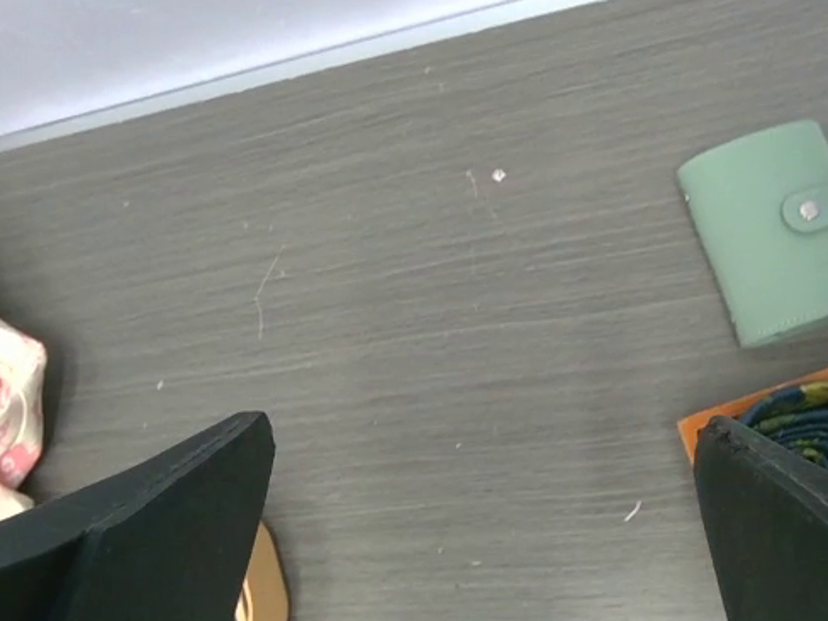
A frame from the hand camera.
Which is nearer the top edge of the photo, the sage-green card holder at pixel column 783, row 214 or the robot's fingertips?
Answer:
The sage-green card holder at pixel column 783, row 214
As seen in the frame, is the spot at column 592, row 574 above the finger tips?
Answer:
No
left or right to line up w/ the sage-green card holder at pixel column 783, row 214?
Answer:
Right
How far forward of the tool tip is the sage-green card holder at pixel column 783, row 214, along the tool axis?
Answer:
19.6 cm
